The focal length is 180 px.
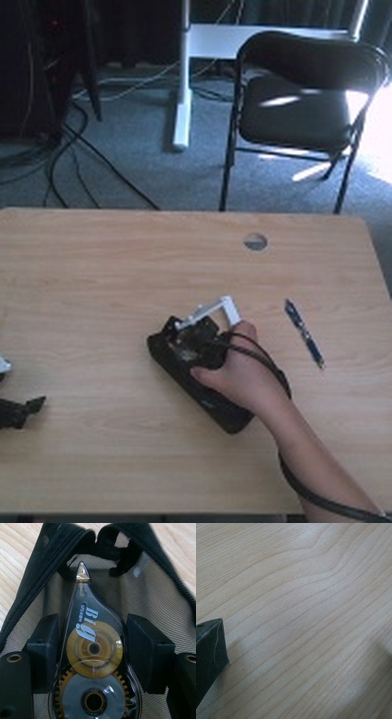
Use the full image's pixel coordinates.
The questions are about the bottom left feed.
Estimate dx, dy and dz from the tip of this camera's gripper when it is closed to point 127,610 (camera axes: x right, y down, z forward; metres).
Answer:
(0.031, -0.015, 0.042)

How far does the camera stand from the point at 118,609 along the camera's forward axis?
0.500ft

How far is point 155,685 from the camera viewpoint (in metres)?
0.079

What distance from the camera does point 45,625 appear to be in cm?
8.7

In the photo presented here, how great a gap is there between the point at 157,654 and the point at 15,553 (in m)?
0.153

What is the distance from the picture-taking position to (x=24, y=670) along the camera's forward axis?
0.060 meters

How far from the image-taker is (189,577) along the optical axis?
0.559 feet

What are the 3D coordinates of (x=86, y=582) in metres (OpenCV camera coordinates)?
(-0.006, -0.022, 0.101)

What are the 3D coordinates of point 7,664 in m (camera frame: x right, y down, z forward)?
(-0.033, 0.016, 0.062)

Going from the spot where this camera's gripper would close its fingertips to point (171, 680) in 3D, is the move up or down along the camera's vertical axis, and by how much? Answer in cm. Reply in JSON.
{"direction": "down", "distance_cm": 1.8}

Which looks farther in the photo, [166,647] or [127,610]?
[127,610]

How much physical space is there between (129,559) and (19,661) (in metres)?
0.135

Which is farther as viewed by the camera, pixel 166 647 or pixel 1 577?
pixel 1 577

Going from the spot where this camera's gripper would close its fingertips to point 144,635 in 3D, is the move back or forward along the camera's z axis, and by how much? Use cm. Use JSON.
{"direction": "back", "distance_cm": 3.0}

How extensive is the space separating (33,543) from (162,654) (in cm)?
15.3

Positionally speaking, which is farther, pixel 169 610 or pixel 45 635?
pixel 169 610

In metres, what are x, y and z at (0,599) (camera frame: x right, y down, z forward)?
(-0.086, -0.019, 0.147)

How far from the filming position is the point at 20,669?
0.197 ft

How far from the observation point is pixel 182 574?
6.71 inches

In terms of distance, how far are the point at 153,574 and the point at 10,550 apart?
0.137 m

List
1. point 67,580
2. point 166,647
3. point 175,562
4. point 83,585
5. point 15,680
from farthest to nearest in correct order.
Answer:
1. point 175,562
2. point 67,580
3. point 83,585
4. point 166,647
5. point 15,680

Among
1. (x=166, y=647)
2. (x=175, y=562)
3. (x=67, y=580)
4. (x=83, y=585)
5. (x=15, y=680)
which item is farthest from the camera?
(x=175, y=562)

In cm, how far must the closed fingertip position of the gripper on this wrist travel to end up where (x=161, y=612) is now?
7.5

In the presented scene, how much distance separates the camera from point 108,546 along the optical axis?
0.155m

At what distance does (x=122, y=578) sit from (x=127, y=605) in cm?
2.6

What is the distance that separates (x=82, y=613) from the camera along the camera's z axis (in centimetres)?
9.3
